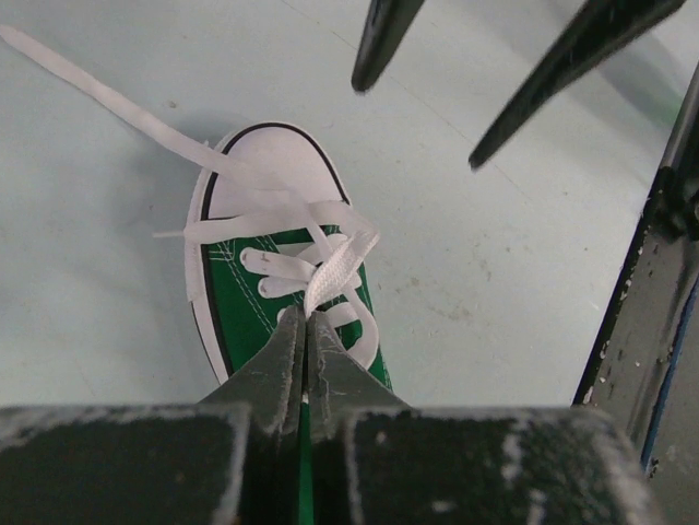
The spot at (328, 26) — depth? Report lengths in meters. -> Approx. 0.321 metres
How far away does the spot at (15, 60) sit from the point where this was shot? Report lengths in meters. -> Approx. 0.233 metres
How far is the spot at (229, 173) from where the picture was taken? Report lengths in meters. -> Approx. 0.227 metres
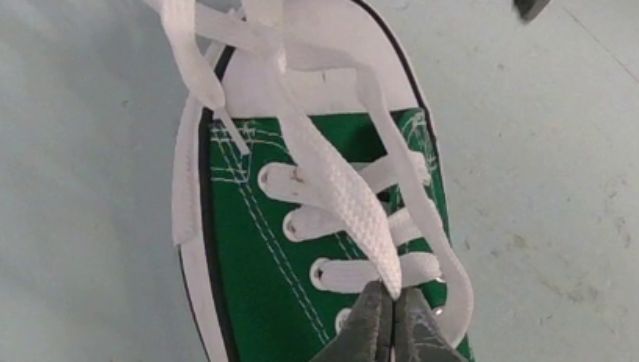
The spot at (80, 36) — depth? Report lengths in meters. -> Approx. 0.250 metres
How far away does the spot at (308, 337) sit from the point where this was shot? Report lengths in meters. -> Approx. 0.199 metres
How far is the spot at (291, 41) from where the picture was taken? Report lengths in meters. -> Approx. 0.218 metres
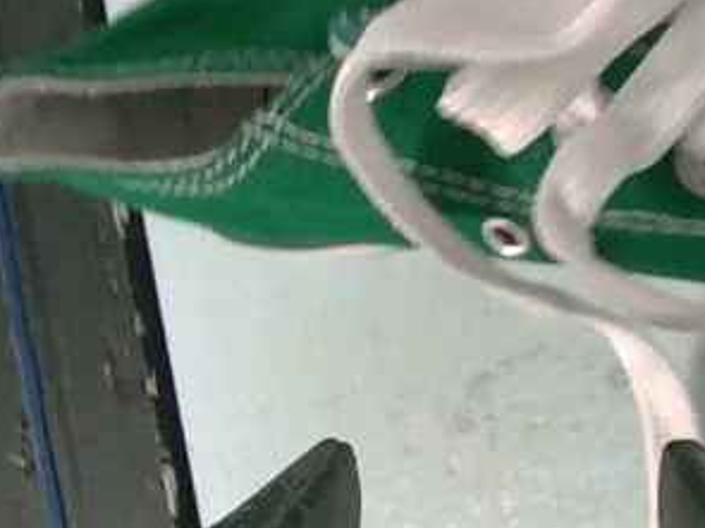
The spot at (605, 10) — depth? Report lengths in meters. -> Approx. 0.110 metres
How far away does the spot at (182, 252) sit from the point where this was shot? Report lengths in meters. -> Approx. 0.287 metres
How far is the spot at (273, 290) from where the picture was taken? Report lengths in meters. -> Approx. 0.263 metres
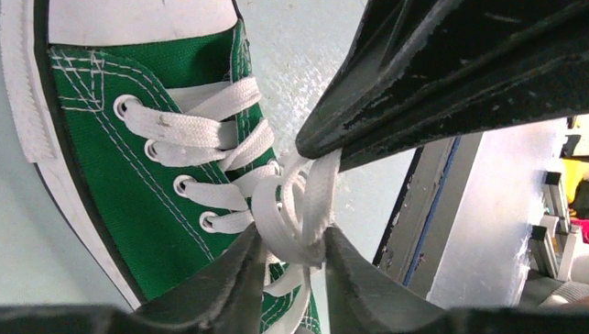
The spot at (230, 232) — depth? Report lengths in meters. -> Approx. 0.153 metres
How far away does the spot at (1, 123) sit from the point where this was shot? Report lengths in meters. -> Approx. 0.140 metres
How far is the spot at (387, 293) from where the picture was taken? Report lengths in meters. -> Approx. 0.083 metres
